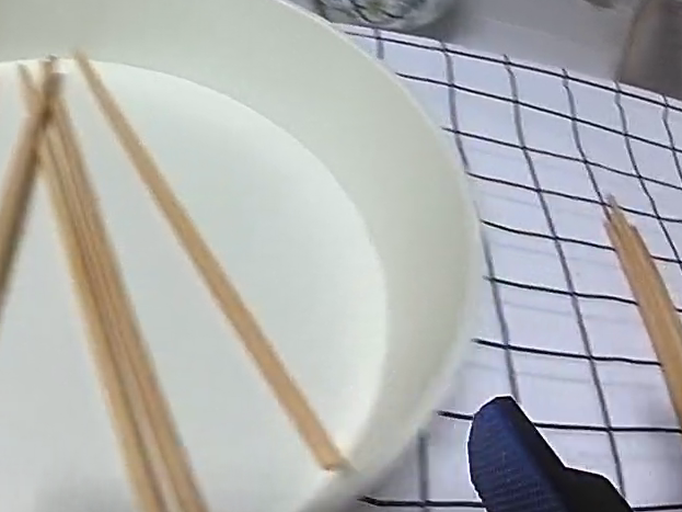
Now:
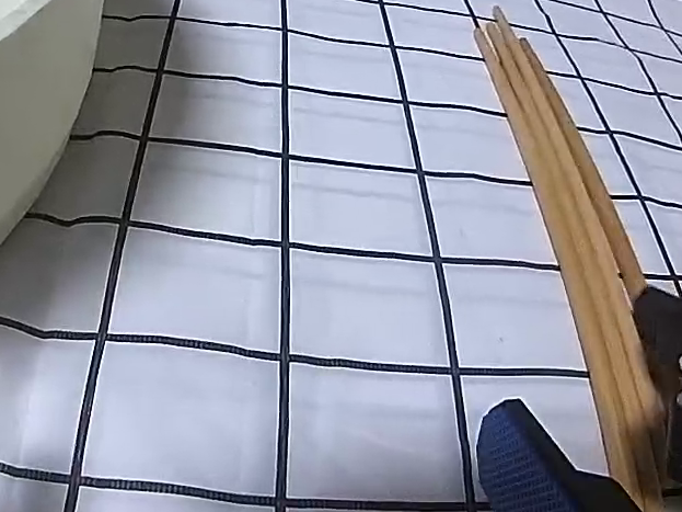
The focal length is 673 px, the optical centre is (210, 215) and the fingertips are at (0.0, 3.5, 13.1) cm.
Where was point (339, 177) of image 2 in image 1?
[530, 362]
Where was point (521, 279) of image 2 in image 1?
[656, 441]
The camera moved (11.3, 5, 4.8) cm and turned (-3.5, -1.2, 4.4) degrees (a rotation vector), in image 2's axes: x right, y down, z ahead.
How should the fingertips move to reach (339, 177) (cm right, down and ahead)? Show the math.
Same point in image 1: (530, 362)
Lens distortion: too large to triangulate
Estimated depth ≈ 21.9 cm
Right of the camera = (x - centre x) × depth / focal length = (339 - 210) × 21.9 / 673 = 4.2 cm
Down from the camera = (y - centre y) × depth / focal length = (177 - 215) × 21.9 / 673 = -1.2 cm
From the fingertips = (right, down, depth) - fingertips = (4.2, -1.2, 21.9) - (0.0, 3.5, 13.1) = (4.2, -4.7, 8.8) cm
Would closing now pinch that exact spot? no
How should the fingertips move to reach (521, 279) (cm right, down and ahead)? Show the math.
Same point in image 1: (656, 441)
Lens distortion: too large to triangulate
Estimated depth ≈ 19.3 cm
Right of the camera ≈ 9.7 cm
Down from the camera ≈ 2.0 cm
From the fingertips = (right, down, depth) - fingertips = (9.7, 2.0, 19.3) - (0.0, 3.5, 13.1) = (9.7, -1.5, 6.2) cm
Would closing now pinch that exact spot? no
